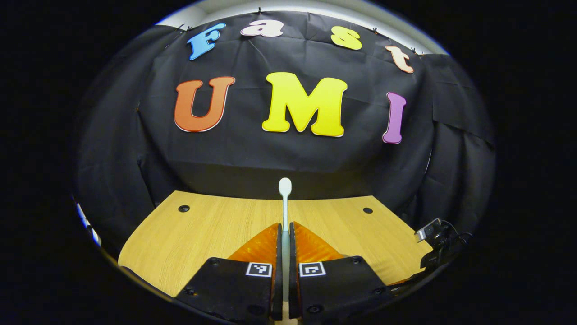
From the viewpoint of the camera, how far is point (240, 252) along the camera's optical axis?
8.6 centimetres

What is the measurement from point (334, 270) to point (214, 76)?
707mm

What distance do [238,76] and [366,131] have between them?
61.3 centimetres

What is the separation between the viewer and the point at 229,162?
0.546 m

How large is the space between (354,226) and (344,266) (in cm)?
47.7

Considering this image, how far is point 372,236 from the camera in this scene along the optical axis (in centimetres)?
38.5

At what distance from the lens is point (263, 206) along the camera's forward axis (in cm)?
55.7

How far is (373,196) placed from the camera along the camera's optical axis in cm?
67.4

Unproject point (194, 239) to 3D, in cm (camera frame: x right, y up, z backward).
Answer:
(-28.1, -24.8, -31.5)

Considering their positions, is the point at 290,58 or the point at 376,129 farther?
the point at 376,129

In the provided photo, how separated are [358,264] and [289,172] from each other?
1.738 ft

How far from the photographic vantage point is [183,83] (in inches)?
16.26

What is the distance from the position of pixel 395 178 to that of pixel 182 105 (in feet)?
3.745

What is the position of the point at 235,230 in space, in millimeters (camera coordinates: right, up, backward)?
(-165, -231, -399)

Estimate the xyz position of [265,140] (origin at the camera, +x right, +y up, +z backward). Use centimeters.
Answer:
(-8.4, 11.6, -54.3)

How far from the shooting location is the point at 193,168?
20.95 inches

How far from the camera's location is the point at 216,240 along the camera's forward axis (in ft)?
1.109

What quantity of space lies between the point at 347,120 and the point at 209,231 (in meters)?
0.704

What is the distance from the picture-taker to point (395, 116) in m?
0.511
